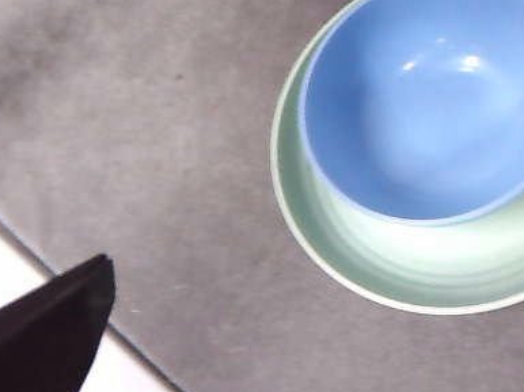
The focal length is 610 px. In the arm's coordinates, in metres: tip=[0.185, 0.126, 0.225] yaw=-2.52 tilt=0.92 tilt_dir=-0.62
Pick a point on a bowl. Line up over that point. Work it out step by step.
Bowl: pixel (440, 94)
Going straight down, the gripper lands at: (504, 374)
Offset right in the image ≈ -0.016 m
Offset up in the image ≈ 0.149 m
Image right, in the arm's axes = (cos(yaw), sin(yaw)) = (cos(-2.52), sin(-2.52)) = (-0.813, -0.582)
Image up, in the arm's axes = (-sin(yaw), cos(yaw)) = (0.582, -0.813)
Move = offset right · image right + offset up · image up = -0.016 · (-0.813, -0.582) + 0.149 · (0.582, -0.813) = (0.100, -0.112) m
New position = tip + move = (0.185, 0.126) + (0.100, -0.112) = (0.285, 0.014) m
Distance to move = √(0.100² + (-0.112)²) = 0.150 m
Lined up before moving (within 0.02 m)? 0.150 ≥ 0.02, so no
